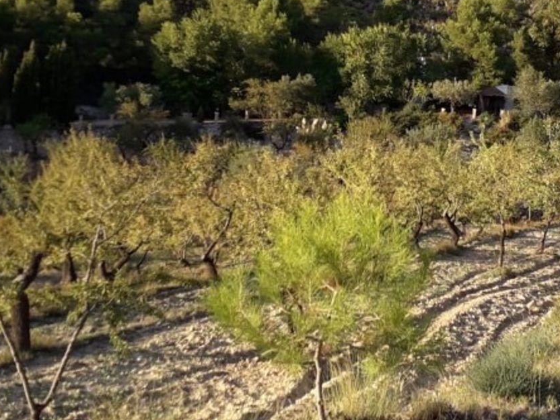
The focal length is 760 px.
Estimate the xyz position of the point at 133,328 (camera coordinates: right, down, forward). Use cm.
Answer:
(-309, 251, 1739)

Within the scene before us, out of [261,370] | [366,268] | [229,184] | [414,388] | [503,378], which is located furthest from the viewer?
[229,184]

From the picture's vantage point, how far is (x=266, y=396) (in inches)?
462

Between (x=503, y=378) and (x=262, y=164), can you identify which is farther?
(x=262, y=164)

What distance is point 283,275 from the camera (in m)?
6.24

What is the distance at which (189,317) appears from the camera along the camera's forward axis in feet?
58.8

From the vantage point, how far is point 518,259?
21.3 metres

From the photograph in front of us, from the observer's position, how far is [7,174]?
27.6 metres

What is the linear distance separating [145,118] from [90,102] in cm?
1091

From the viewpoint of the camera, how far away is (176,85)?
4682cm

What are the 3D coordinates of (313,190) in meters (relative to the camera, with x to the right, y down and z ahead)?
(1.03, -0.59, 22.59)

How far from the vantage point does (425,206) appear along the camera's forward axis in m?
22.4

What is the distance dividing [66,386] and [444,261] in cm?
1147

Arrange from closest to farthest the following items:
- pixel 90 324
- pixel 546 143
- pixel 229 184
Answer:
pixel 90 324 < pixel 229 184 < pixel 546 143

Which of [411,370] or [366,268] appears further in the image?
[411,370]

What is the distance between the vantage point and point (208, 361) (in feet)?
46.9

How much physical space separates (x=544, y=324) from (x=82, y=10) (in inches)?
1909

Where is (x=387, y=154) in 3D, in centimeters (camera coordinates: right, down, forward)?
(359, -186, 2499)

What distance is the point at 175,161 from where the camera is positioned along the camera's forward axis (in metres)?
22.5

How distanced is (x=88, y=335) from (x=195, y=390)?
495 cm

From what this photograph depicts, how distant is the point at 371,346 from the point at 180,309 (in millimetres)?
12385

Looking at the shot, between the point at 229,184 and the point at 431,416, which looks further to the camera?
the point at 229,184

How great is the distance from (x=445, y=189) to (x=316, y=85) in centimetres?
2592
